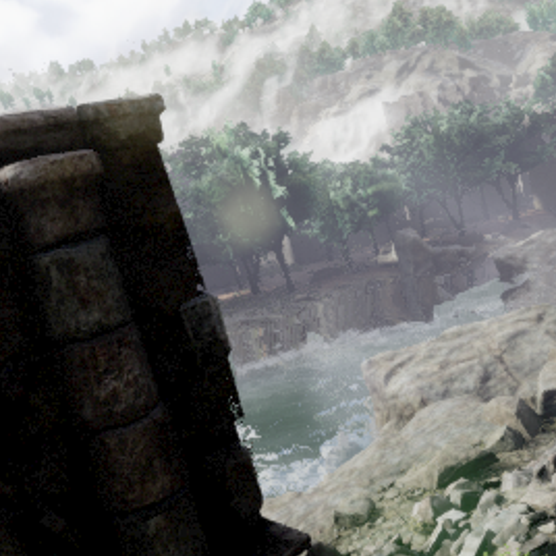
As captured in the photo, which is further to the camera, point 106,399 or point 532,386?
point 532,386

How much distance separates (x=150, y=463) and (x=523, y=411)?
451 inches

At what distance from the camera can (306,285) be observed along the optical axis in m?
49.9

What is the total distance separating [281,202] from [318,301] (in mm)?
7623

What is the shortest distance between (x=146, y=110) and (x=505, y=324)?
16.8 meters

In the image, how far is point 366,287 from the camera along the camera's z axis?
48.2 metres

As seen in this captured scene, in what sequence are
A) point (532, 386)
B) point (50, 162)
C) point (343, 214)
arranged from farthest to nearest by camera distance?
point (343, 214) → point (532, 386) → point (50, 162)

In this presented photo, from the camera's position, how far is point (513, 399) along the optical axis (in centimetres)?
1443

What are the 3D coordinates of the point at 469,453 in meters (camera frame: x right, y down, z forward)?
(3.64, 3.31, 12.41)

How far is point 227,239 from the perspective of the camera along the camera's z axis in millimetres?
45938

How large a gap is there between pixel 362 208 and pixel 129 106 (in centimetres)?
5241

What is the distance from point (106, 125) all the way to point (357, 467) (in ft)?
36.3

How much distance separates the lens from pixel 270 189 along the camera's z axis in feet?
145

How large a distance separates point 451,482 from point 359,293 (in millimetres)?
34720

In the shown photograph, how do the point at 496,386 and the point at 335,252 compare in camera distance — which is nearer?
the point at 496,386

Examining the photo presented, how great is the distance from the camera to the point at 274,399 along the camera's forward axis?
29.4m

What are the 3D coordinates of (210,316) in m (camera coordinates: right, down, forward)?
(-0.53, 0.30, 5.25)

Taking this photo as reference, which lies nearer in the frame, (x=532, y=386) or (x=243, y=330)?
(x=532, y=386)

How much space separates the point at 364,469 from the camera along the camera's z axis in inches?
552

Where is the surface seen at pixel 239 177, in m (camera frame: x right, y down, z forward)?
(-2.58, -6.94, 46.02)

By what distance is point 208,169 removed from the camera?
45.3m

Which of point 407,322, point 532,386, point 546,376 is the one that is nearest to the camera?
point 546,376

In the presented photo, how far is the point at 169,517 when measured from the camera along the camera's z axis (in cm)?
465
